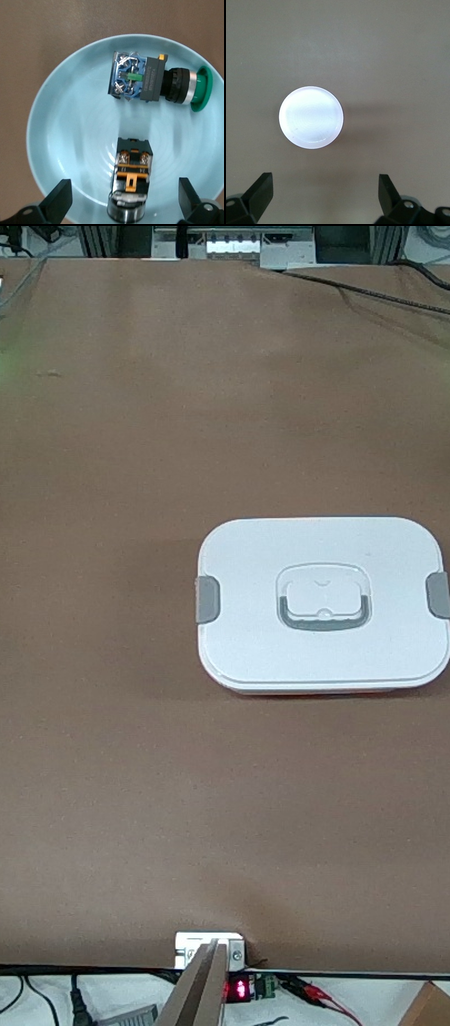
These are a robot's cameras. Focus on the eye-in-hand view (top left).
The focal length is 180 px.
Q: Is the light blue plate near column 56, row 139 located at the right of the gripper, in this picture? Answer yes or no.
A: No
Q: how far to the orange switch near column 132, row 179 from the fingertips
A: 2.4 centimeters
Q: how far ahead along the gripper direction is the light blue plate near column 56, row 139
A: 0.8 centimeters
